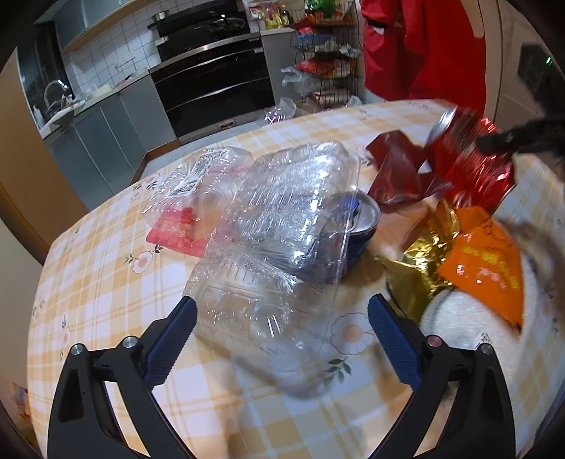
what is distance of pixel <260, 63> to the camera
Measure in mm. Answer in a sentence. Pixel <260, 63> has a depth from the camera of 1329 mm.
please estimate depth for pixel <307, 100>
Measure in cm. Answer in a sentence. In this image, the depth of pixel <307, 100> is roughly 121.9 cm.
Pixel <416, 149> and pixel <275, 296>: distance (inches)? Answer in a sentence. The straight-line distance between pixel <416, 149> and pixel <275, 296> is 7.7 in.
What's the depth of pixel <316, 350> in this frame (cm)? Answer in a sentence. The distance from the camera to pixel <316, 350> is 12.6 cm.
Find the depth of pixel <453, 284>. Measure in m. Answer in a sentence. Pixel <453, 284> is at a depth of 0.092 m.
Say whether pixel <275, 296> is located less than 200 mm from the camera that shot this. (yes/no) yes
